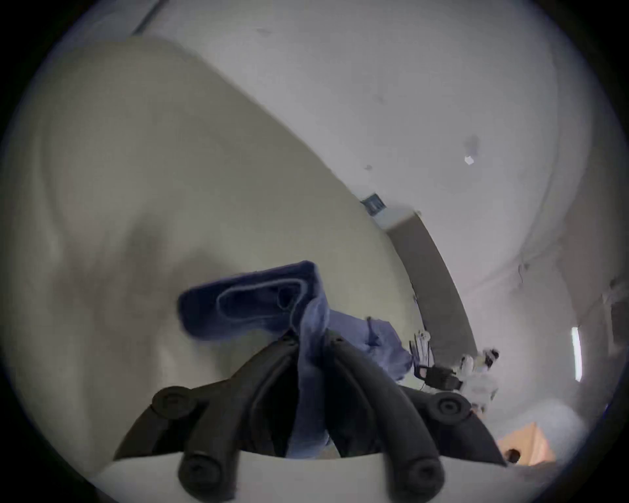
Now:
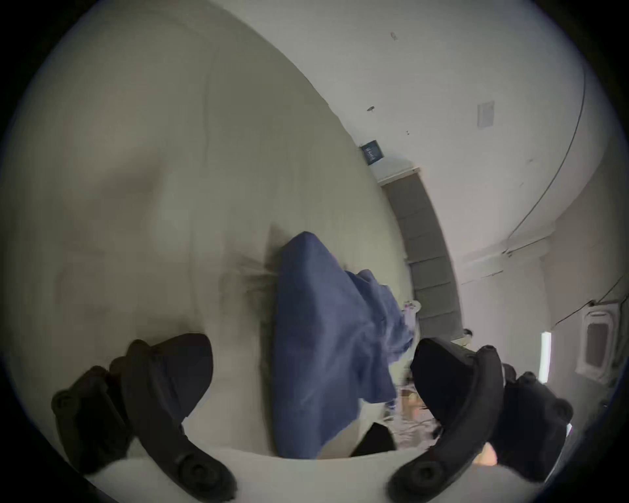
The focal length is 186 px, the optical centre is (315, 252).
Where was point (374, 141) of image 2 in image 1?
[375, 194]
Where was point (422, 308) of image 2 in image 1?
[432, 337]
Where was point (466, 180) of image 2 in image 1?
[465, 209]
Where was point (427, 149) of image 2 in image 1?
[423, 190]
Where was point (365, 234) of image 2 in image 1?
[366, 285]
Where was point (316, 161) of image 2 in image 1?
[323, 242]
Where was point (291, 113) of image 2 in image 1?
[303, 208]
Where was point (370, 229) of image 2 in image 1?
[371, 280]
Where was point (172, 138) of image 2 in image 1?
[252, 260]
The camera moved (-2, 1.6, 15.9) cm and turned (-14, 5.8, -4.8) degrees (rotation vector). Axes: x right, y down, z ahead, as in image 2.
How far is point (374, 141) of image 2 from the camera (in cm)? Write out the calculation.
In image 1: (375, 194)
Lens distortion: too large to triangulate
Depth ≈ 98.1 cm
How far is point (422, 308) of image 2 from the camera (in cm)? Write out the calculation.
In image 1: (432, 337)
Lens distortion: too large to triangulate
Depth ≈ 88.0 cm
